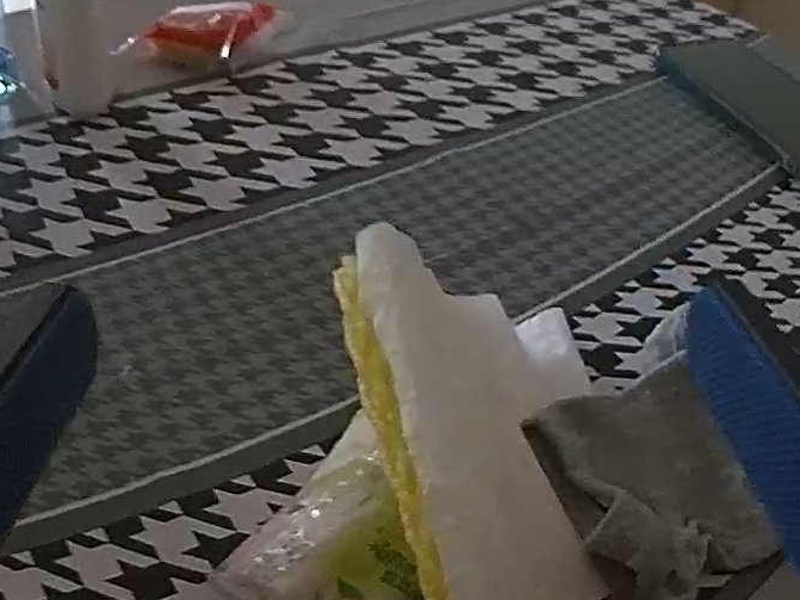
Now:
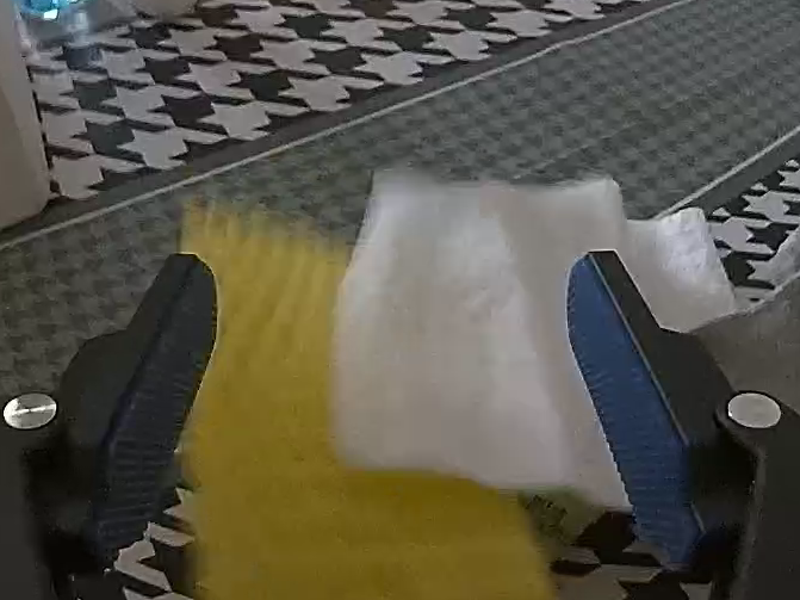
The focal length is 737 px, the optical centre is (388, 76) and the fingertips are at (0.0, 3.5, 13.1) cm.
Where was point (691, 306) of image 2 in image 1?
[555, 395]
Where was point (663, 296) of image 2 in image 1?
[519, 389]
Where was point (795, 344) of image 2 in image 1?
[660, 428]
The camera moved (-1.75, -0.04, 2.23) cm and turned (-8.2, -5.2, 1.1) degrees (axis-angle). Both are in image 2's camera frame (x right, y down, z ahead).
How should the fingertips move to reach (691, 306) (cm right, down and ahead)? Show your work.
Same point in image 1: (555, 395)
Lens distortion: too large to triangulate
Depth ≈ 20.6 cm
Right of the camera ≈ 9.4 cm
Down from the camera ≈ 7.1 cm
Offset = (right, down, depth) − fingertips = (9.4, 7.1, 20.6) − (0.0, 3.5, 13.1) = (9.4, 3.6, 7.5) cm
Is that point where the fingertips would close? no
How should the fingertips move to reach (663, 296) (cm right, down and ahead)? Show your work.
Same point in image 1: (519, 389)
Lens distortion: too large to triangulate
Depth ≈ 21.1 cm
Right of the camera ≈ 8.6 cm
Down from the camera ≈ 6.9 cm
Offset = (right, down, depth) − fingertips = (8.6, 6.9, 21.1) − (0.0, 3.5, 13.1) = (8.6, 3.4, 8.0) cm
Is that point where the fingertips would close? no
